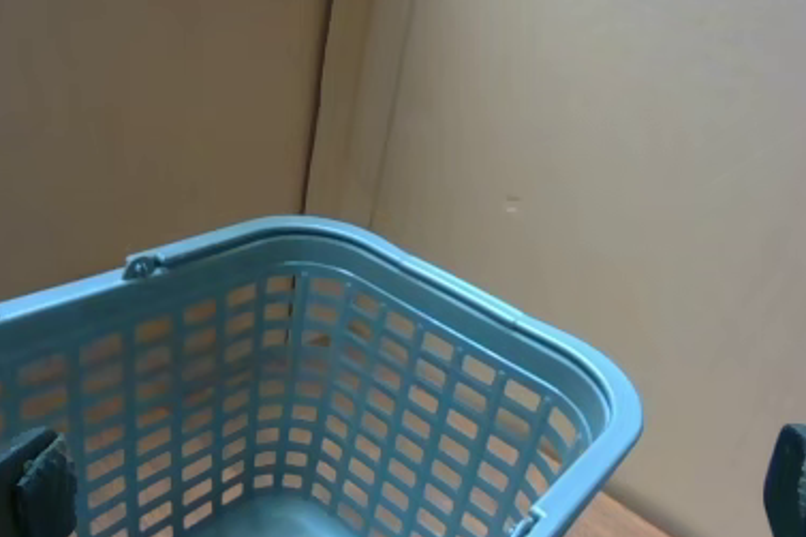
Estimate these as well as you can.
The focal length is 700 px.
(1) How much farther forward along the gripper's pointing direction is the grey-blue basket @ (377,262) than the fingertips? Tell me briefly.
Solution: Estimated 37.7 centimetres.
(2) Does the grey-blue basket @ (377,262) lie on the left-hand or right-hand side of the gripper? Tell me briefly.
Solution: Left, no doubt.
